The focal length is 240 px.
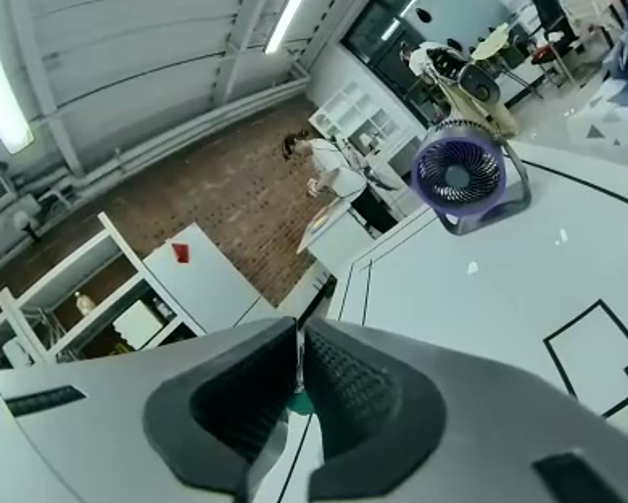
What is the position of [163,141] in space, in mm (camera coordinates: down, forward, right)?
(-1064, 2042, -1544)

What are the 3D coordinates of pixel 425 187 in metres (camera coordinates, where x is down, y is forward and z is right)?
(-0.106, 0.396, 0.198)

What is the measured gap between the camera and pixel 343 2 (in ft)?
7.576

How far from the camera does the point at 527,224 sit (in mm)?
294

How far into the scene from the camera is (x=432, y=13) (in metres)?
2.170

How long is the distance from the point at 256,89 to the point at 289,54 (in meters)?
0.748

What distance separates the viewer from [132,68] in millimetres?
1377

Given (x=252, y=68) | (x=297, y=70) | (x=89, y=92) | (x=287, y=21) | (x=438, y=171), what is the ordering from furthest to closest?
(x=297, y=70)
(x=252, y=68)
(x=287, y=21)
(x=89, y=92)
(x=438, y=171)

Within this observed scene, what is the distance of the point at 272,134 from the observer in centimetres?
316.4

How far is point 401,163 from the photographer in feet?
11.758

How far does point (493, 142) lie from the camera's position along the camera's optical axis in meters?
0.290

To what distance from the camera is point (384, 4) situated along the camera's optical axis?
7.662 feet

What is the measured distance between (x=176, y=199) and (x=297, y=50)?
288.1 cm

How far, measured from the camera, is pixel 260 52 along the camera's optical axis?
238.3 centimetres

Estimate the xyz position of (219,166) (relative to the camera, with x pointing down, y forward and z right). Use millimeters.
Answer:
(-984, 2665, -1138)

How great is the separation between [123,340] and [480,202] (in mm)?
2240

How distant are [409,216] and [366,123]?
10.153 feet

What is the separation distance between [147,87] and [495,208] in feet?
8.969

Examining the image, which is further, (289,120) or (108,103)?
(289,120)

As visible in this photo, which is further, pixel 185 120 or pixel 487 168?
pixel 185 120

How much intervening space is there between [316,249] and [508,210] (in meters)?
1.712

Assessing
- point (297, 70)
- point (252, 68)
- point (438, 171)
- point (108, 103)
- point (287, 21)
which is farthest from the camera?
point (297, 70)

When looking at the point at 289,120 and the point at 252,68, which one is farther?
the point at 289,120
